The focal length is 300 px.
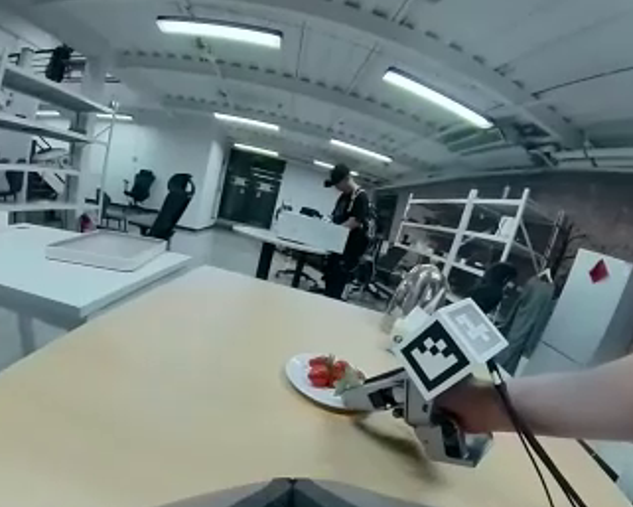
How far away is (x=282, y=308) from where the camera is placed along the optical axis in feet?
2.429

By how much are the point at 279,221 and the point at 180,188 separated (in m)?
0.921

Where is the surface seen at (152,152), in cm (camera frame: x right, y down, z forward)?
(-317.1, -215.6, 556.8)

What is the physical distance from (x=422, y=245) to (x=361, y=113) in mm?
2173

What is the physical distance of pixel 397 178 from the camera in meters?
5.721

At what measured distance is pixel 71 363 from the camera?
289mm

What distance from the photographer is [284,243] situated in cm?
249.6

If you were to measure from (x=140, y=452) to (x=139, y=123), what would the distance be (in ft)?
22.546

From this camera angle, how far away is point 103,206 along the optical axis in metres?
3.789

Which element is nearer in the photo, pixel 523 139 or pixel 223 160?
pixel 523 139

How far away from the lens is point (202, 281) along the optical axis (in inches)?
31.33

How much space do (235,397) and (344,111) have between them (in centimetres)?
513.0

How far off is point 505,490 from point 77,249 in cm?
107.4

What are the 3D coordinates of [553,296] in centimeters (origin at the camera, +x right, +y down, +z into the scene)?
(220.9, 27.6, 242.4)

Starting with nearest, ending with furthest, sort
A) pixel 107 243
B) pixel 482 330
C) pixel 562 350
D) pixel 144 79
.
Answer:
pixel 482 330 → pixel 107 243 → pixel 562 350 → pixel 144 79

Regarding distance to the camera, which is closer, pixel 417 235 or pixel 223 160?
pixel 417 235

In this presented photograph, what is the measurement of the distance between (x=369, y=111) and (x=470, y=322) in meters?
4.513

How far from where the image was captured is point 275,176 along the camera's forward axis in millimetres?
5481

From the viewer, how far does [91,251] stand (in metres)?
0.711

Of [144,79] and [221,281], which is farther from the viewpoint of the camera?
[144,79]

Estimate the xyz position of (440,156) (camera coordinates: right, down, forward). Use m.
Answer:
(2.114, -1.716, 5.125)

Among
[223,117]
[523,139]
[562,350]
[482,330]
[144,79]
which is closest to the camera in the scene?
[482,330]

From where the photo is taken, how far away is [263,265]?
2790mm
